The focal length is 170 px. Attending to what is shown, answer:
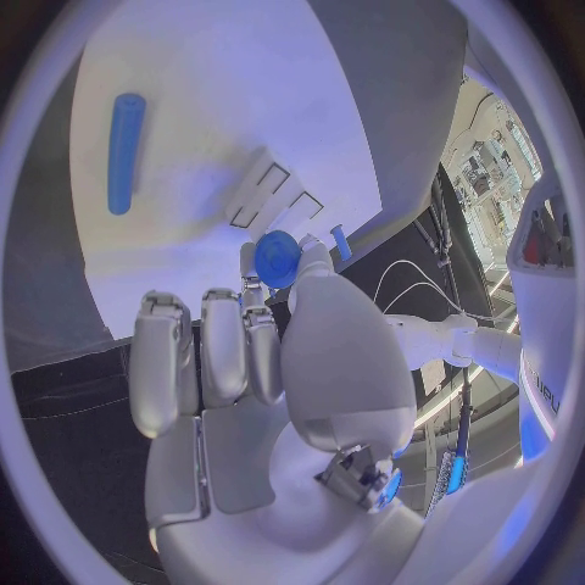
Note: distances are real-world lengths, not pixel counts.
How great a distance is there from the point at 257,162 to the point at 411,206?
17.94 inches

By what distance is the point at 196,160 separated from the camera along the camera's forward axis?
0.248 feet

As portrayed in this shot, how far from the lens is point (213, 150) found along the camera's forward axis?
7.6cm

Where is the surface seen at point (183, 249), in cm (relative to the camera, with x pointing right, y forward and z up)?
(-9.3, 13.2, 3.2)

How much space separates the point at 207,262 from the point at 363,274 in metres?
0.690

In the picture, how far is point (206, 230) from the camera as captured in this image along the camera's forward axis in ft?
0.428

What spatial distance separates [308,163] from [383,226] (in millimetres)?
369

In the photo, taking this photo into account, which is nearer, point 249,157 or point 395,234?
point 249,157

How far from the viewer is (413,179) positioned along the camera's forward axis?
21.8cm

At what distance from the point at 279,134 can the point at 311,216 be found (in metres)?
0.076

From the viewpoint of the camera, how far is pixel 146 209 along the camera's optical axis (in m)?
0.080

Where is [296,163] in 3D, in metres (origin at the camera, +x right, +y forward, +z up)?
(0.008, 0.113, 0.079)

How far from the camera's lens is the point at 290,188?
0.113 metres

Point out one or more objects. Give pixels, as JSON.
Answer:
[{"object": "blue cylinder", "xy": [126, 151]}, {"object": "board", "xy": [184, 99]}]

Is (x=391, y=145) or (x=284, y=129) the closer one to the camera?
(x=284, y=129)

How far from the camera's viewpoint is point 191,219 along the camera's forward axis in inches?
4.37

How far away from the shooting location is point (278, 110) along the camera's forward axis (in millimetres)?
71

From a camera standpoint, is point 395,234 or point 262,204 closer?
point 262,204
